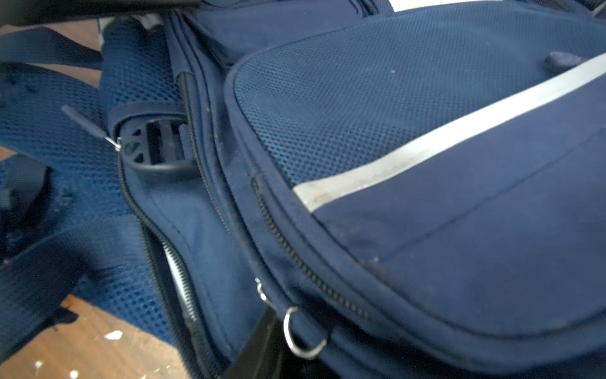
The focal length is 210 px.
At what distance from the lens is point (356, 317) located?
72mm

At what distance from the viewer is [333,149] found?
78 millimetres

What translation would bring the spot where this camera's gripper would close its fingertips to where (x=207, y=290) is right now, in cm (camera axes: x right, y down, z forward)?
(-4.6, -0.6, 0.4)

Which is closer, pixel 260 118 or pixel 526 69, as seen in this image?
pixel 260 118

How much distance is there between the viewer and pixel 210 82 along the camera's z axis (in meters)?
0.10

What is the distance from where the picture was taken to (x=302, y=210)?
76mm

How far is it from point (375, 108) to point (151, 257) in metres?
0.12

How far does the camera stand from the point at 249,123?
8.6 cm

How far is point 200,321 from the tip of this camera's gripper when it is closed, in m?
0.05

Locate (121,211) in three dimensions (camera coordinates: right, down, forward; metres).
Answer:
(-0.088, 0.011, 0.102)

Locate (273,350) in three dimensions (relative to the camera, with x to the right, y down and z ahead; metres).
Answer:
(-0.010, 0.049, 0.068)

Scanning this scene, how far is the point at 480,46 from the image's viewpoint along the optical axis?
120 millimetres

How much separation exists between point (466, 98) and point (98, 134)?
173 millimetres

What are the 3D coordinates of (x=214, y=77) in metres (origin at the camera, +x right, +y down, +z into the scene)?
(-0.043, -0.050, 0.103)

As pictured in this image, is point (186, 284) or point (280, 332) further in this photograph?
point (186, 284)

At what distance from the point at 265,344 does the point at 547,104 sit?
0.466 feet

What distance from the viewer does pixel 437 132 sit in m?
0.08

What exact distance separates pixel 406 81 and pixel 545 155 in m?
0.06

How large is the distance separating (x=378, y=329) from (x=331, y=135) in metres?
0.06

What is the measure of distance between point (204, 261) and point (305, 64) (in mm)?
98

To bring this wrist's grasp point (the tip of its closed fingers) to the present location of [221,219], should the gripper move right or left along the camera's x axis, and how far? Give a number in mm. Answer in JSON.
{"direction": "left", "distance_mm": 36}

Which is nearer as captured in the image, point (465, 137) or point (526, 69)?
point (465, 137)

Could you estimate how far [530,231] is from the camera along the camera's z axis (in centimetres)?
6.5

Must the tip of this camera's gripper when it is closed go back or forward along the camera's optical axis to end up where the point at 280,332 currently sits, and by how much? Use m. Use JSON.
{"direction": "back", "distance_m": 0.020}

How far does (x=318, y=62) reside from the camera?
0.10 meters
